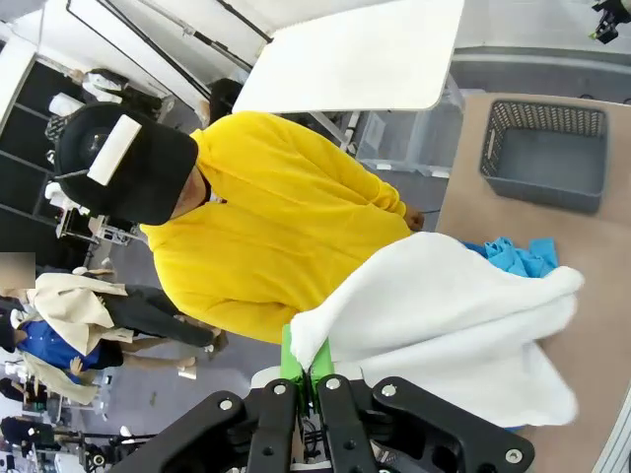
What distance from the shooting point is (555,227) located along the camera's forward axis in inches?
27.72

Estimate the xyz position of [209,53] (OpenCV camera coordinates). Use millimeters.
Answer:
(-979, -1729, 2931)

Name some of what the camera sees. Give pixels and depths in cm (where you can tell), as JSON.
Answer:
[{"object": "yellow hoodie", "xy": [287, 216], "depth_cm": 64.1}, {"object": "white cotton-like garment", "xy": [453, 325]}]

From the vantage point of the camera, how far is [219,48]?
87.68 inches

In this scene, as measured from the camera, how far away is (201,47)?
2858mm

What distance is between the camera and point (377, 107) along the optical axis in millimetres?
1163

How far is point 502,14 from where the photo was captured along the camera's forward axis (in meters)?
1.51

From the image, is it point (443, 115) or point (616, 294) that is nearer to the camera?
point (616, 294)

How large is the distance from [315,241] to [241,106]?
133.5cm

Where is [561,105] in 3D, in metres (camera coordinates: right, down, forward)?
(0.566, -0.305, 0.639)

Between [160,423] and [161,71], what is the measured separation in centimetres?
360.5

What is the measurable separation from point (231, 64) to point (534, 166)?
9.887 ft

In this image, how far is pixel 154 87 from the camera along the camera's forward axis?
183.72 inches

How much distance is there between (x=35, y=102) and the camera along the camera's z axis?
4.54 metres

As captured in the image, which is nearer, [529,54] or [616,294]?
[616,294]

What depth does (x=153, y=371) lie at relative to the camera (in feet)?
10.38

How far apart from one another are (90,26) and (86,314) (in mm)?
2936

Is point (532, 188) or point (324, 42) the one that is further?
point (324, 42)
